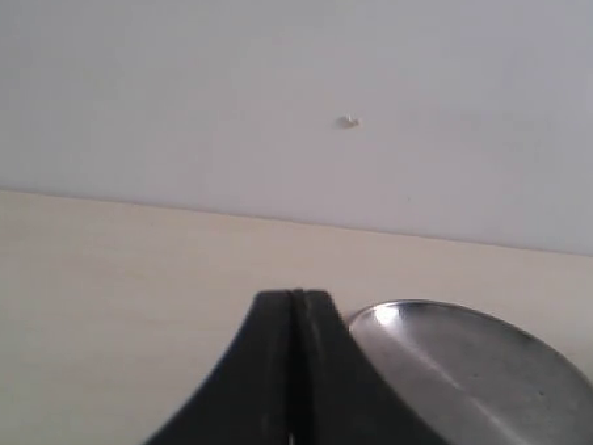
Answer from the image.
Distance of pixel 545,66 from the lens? Close to 69 cm.
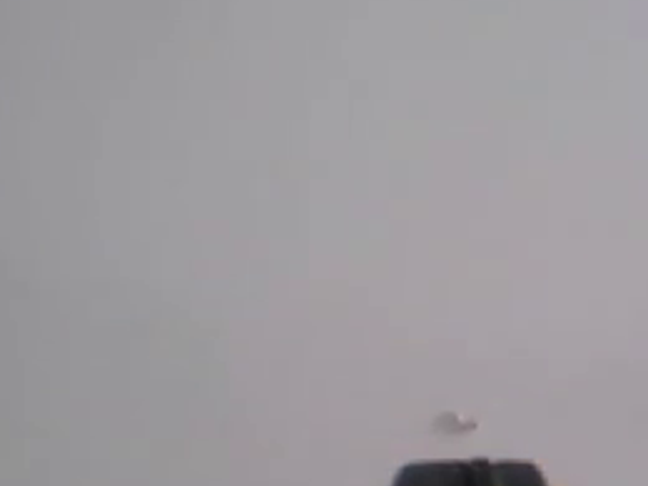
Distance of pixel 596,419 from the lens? Close to 72 cm.
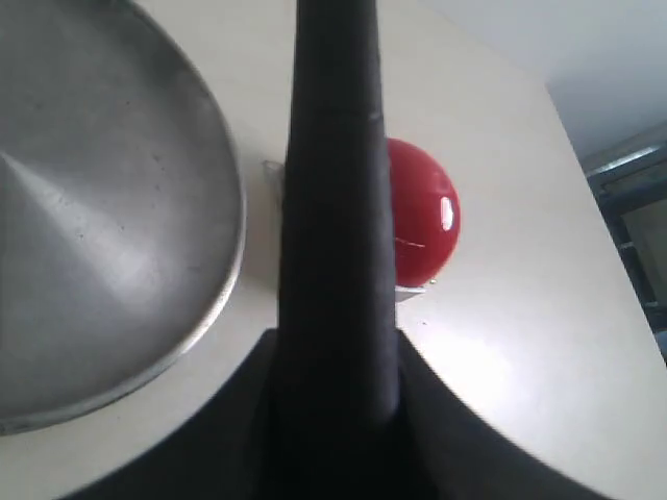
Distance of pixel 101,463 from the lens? Close to 17 cm.
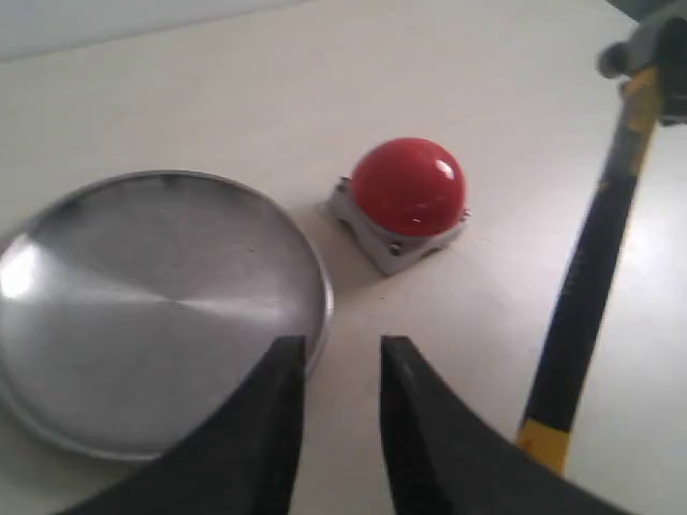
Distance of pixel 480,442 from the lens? Close to 8 cm.
